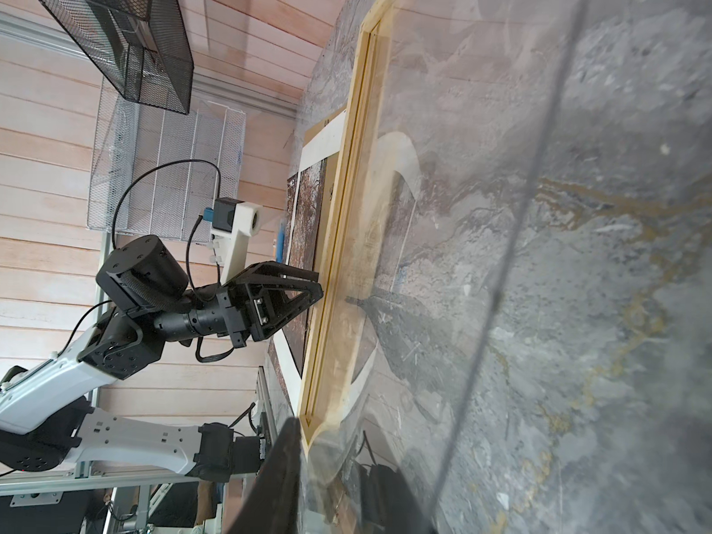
The surface at (x=260, y=74) is how far from the camera?
A: 1139 millimeters
B: 707 millimeters
C: 439 millimeters
Answer:
B
Straight-line distance, the surface at (x=577, y=188) to the surface at (x=424, y=383)?
A: 188 millimeters
B: 80 millimeters
C: 52 millimeters
D: 123 millimeters
Answer:
D
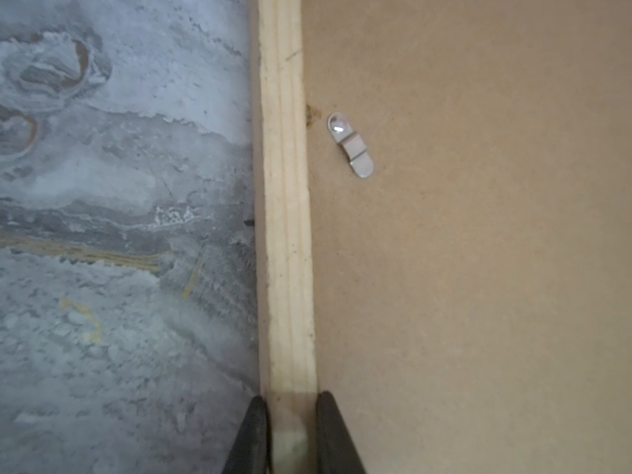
The surface at (x=114, y=132) is how far from the camera?
A: 92 millimeters
B: 149 millimeters
Answer:
A
Straight-line distance, the surface at (x=588, y=408) to the surface at (x=114, y=132)?
A: 212 millimeters
B: 380 millimeters
Answer:
A
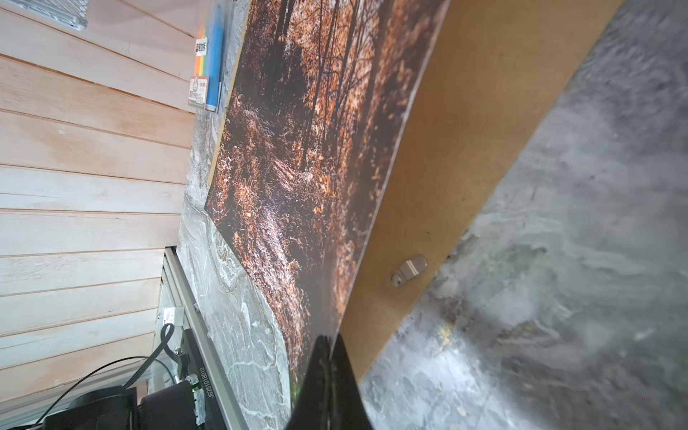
The surface at (x=283, y=264) is how far from the camera?
A: 103 millimeters
B: 58 millimeters
C: 185 millimeters
D: 32 millimeters
Answer:
C
Straight-line distance, the surface at (x=343, y=373) to the surface at (x=283, y=264)?
A: 74 millimeters
B: 317 millimeters
C: 120 millimeters
D: 195 millimeters
Answer:
C
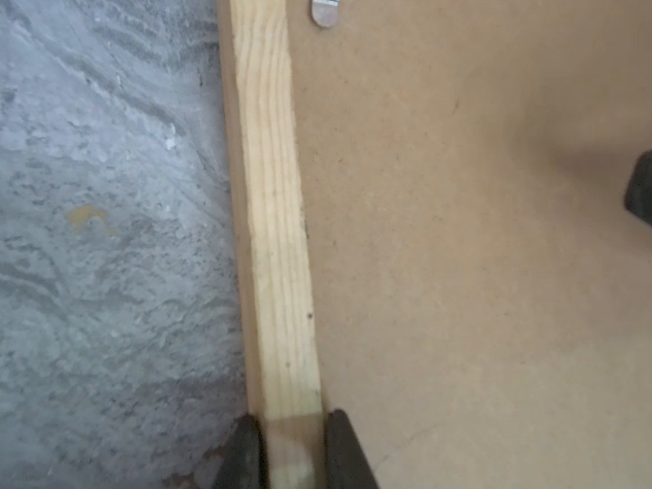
The surface at (x=272, y=112) is how far from the camera?
A: 53 millimeters
B: 85 millimeters
Answer:
B
Straight-line distance, the surface at (x=543, y=363) to the surface at (x=39, y=48)?
A: 168 millimeters
B: 363 millimeters
C: 78 millimeters
D: 785 millimeters
Answer:
A
